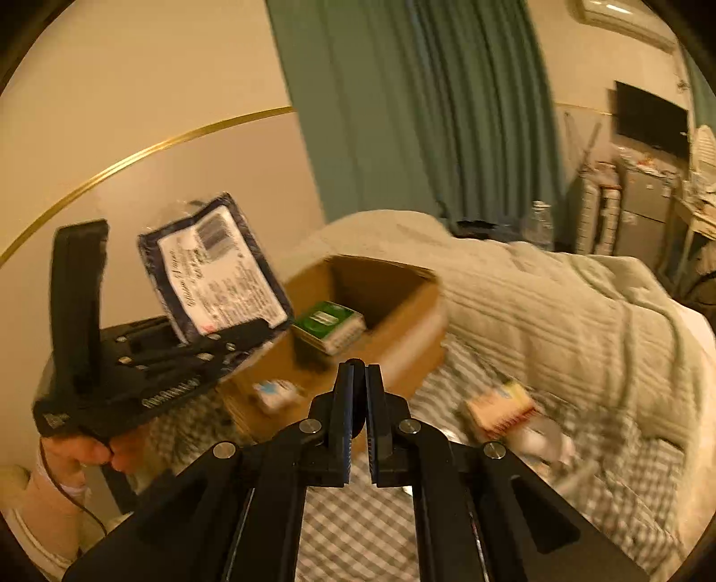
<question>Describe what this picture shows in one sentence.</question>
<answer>A hand-held gripper holds a dark packet with a white label beside an open cardboard box on a bed with checked fabric and a pale quilt, in a room with green curtains.</answer>
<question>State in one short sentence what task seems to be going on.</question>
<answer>Small items on a bed seem to be getting moved into or out of a cardboard box.</answer>
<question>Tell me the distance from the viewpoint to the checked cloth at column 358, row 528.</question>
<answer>241 mm</answer>
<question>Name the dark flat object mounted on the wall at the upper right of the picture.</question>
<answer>A flat-screen TV</answer>
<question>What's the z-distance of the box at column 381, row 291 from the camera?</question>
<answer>399 mm</answer>
